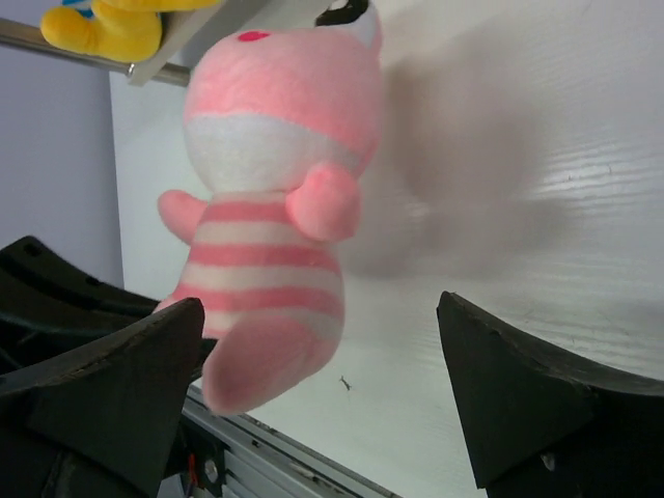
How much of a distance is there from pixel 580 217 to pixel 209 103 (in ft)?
0.581

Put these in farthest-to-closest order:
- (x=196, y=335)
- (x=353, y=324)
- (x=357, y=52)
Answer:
(x=353, y=324) → (x=357, y=52) → (x=196, y=335)

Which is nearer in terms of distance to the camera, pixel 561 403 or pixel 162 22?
pixel 561 403

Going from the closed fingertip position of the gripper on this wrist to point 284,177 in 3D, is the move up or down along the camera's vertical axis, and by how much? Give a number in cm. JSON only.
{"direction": "up", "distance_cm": 4.9}

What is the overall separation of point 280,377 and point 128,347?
6.7 centimetres

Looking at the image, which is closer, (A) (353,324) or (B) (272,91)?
(B) (272,91)

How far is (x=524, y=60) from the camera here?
21.0 cm

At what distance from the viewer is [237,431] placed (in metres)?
0.445

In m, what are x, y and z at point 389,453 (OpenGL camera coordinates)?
(0.040, -0.145, -0.292)

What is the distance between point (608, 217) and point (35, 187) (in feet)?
2.634

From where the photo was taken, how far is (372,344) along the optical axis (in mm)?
299

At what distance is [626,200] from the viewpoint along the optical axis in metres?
0.181

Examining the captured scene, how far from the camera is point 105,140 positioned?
75.0 centimetres

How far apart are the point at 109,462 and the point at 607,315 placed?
0.203 m

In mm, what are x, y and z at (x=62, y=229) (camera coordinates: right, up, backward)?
(-472, 38, -707)

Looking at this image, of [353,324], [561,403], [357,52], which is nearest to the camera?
[561,403]

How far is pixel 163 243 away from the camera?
588mm

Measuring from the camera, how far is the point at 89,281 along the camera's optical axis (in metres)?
0.210

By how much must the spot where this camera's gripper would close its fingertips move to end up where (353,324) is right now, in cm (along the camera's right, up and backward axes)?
(2.0, -3.6, -16.4)

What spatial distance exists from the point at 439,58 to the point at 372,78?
9.5 cm

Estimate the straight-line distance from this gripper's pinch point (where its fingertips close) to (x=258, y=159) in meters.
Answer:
0.062

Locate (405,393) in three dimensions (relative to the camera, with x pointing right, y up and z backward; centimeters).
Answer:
(4.9, -9.7, -27.9)

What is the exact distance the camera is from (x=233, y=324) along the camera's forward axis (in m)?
0.154

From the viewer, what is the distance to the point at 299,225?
16.3 cm

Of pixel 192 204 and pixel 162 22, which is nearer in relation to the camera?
pixel 192 204

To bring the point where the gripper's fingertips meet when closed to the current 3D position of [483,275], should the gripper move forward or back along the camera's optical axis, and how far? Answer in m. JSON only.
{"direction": "forward", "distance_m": 0.083}

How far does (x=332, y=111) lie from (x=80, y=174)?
2.387 ft
